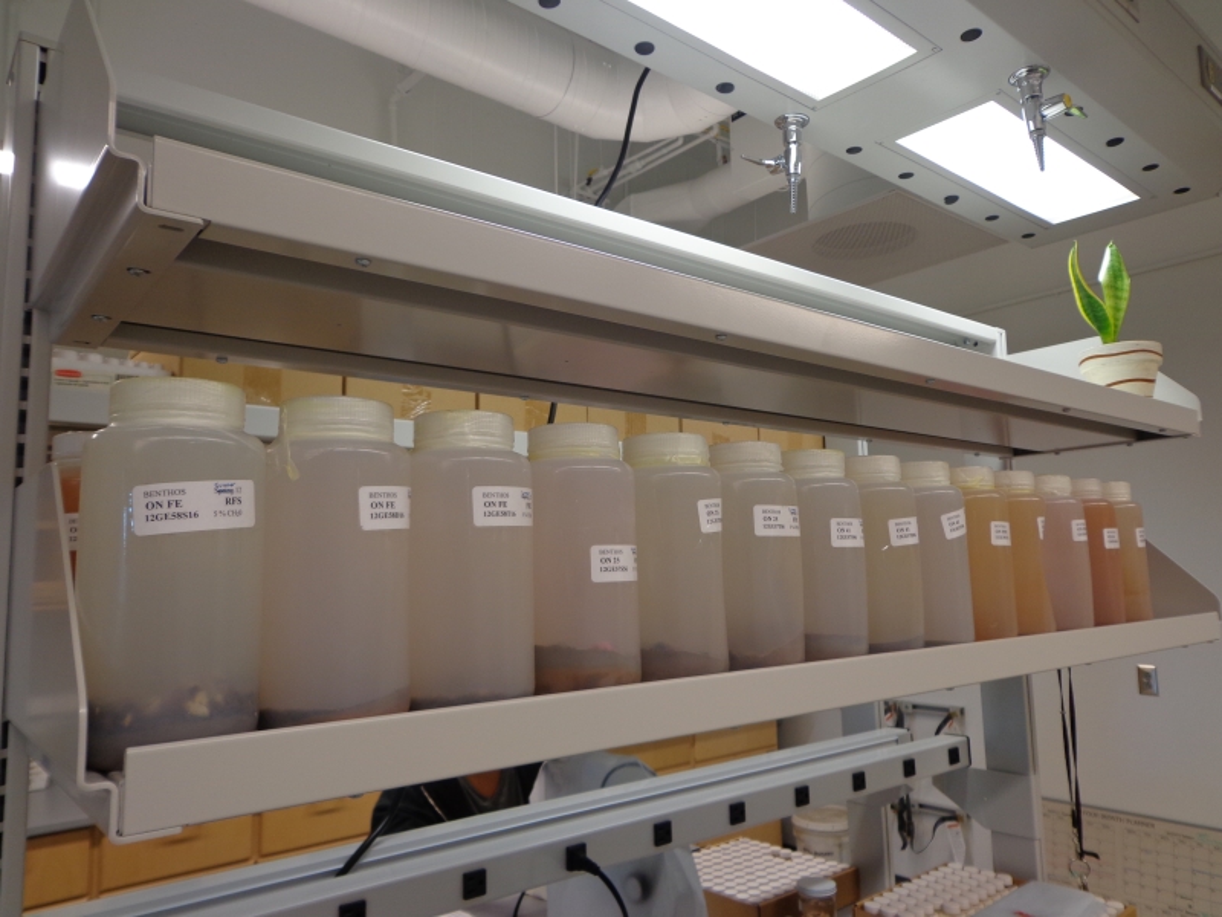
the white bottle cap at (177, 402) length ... 0.073 meters
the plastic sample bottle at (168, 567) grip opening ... 0.098 meters
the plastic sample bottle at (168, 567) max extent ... 0.192 meters
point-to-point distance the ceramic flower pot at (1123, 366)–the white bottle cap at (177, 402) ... 0.975 meters
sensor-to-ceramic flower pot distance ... 1.183 meters
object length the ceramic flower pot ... 0.086 meters
